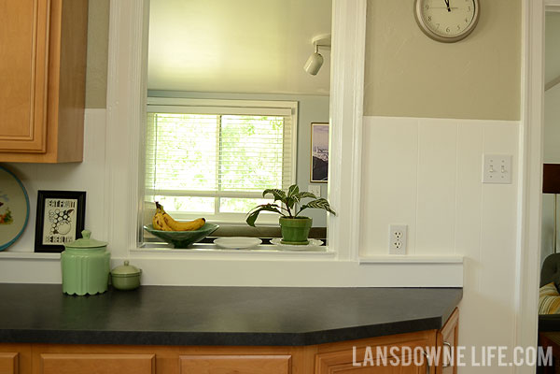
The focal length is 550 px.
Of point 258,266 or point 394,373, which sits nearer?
point 394,373

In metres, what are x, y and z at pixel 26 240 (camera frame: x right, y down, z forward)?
(-0.96, 0.20, 2.07)

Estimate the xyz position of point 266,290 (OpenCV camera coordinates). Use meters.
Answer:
(-0.05, 0.39, 2.04)

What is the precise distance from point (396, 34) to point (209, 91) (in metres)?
4.19

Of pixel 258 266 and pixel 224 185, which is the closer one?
pixel 258 266

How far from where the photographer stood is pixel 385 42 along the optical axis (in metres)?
2.14

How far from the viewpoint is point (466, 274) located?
2.16 meters

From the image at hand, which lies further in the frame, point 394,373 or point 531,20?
point 531,20

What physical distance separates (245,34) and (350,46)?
2.42 m

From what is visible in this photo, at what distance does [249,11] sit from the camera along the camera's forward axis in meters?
3.87

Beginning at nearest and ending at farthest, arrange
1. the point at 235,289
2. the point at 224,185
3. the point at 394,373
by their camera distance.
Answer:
the point at 394,373, the point at 235,289, the point at 224,185

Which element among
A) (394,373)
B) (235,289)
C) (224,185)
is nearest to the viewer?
(394,373)

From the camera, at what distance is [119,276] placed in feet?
6.38

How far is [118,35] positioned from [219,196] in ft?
13.5

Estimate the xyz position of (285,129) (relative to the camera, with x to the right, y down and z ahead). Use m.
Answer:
(0.06, -0.64, 6.08)

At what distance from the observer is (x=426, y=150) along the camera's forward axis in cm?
215

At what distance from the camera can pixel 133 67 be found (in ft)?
6.79

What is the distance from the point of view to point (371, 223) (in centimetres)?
214

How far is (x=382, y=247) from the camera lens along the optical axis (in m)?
2.14

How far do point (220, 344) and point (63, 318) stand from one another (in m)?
0.48

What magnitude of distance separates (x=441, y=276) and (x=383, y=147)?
1.82 feet

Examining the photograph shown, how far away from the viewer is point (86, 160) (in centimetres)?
208

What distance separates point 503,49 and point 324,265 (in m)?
1.11
